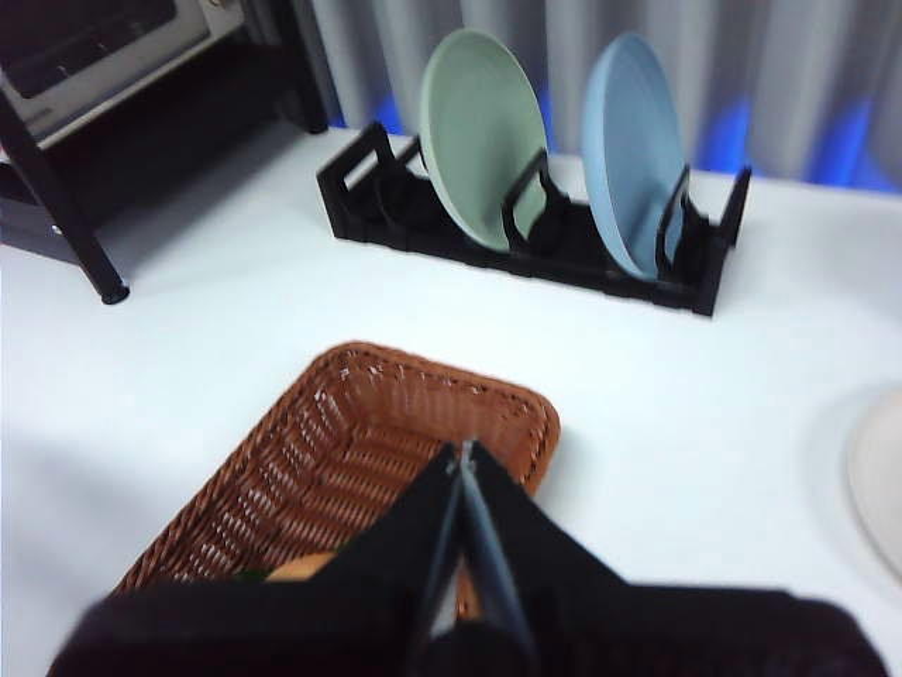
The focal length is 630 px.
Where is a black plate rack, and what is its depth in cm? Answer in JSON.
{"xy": [392, 208], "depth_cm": 69.8}
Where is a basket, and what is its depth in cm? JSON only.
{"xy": [330, 457], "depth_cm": 48.0}
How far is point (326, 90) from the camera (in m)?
0.909
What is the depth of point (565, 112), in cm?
76.4
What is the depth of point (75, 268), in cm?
73.6
